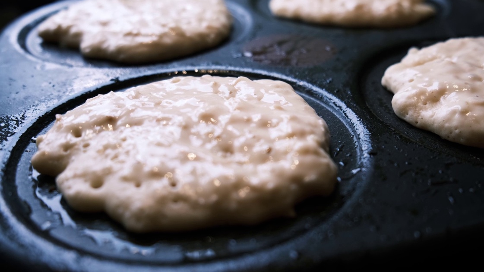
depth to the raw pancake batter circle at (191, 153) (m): 0.155
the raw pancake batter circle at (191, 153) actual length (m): 0.078
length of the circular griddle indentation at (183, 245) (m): 0.087
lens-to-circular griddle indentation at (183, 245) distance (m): 0.142
